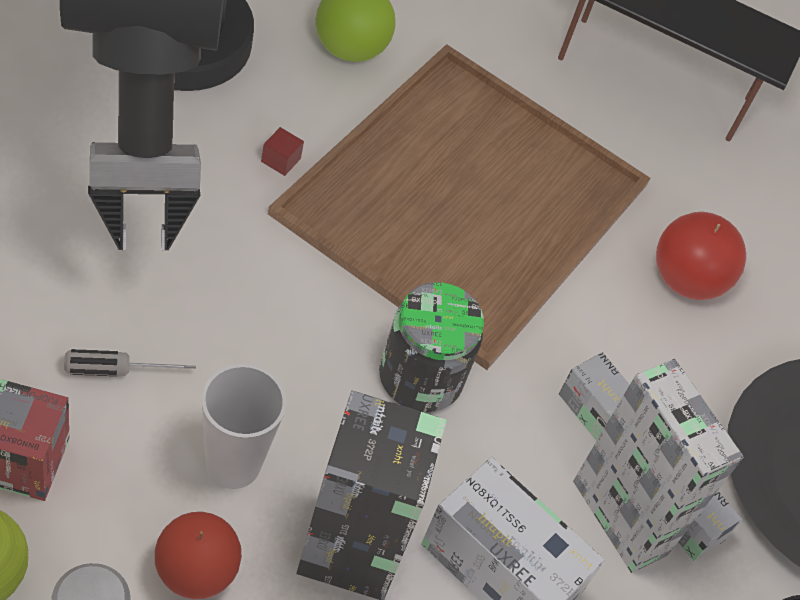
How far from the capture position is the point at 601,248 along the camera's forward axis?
4.672ft

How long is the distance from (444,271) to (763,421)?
1.056 feet

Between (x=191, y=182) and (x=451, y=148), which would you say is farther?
(x=451, y=148)

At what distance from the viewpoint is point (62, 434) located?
117.2 centimetres

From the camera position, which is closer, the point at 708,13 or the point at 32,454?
the point at 32,454

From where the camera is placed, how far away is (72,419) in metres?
1.222

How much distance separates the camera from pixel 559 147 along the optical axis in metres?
1.485

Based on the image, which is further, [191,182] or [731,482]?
[731,482]

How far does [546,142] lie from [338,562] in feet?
1.763

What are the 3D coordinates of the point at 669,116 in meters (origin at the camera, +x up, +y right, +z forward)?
(0.193, 0.283, 1.541)

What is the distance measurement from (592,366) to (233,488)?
0.331 meters

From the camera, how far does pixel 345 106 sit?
147.0cm

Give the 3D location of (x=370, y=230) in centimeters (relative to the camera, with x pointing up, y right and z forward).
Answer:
(6.6, -2.8, 138.4)

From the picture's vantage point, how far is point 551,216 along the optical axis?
4.698 ft

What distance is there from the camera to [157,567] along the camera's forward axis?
3.691 ft

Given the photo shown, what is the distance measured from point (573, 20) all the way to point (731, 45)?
0.537 feet

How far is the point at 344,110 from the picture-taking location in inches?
57.73
